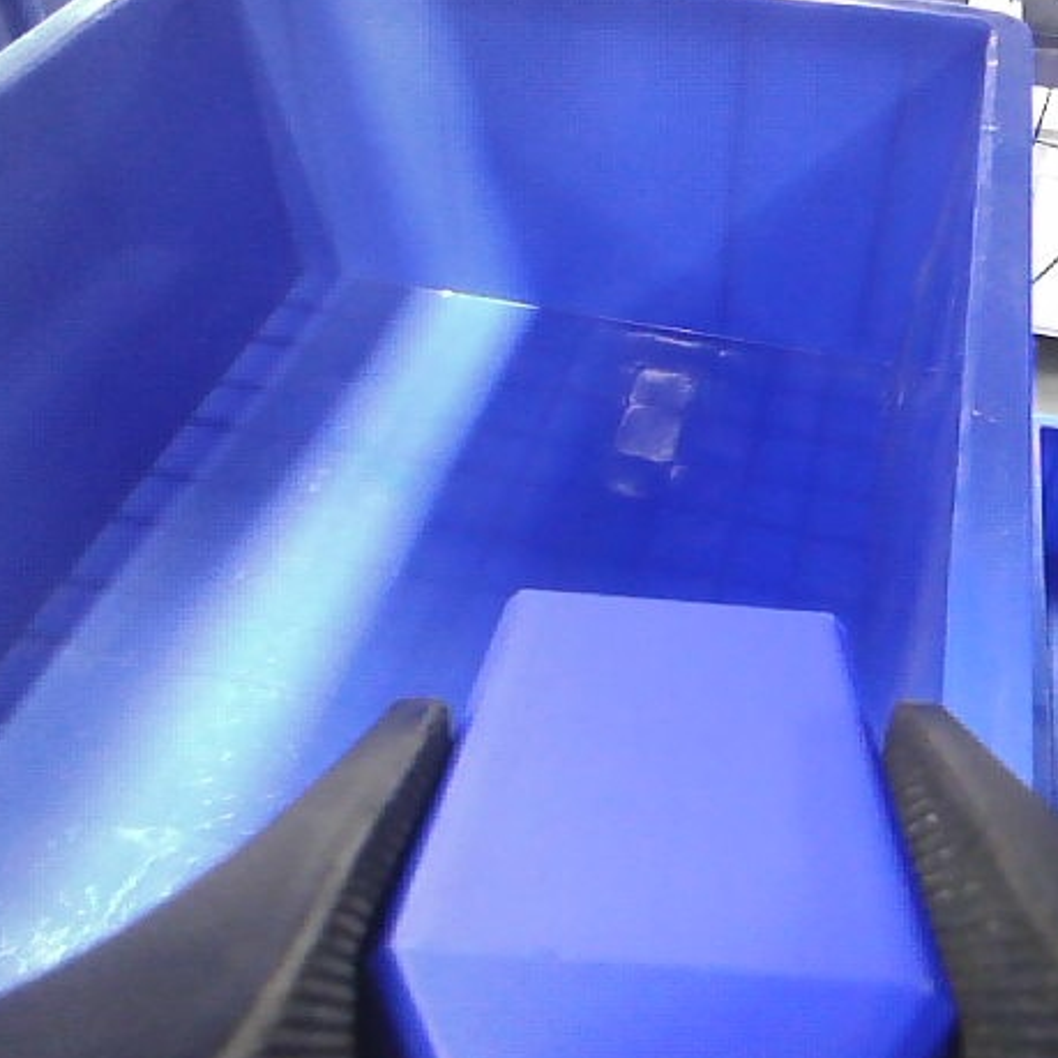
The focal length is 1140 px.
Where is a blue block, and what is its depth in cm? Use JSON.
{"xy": [660, 897], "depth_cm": 8.4}
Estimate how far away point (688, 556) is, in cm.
47.2
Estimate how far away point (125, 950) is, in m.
0.07
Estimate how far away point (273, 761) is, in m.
0.40
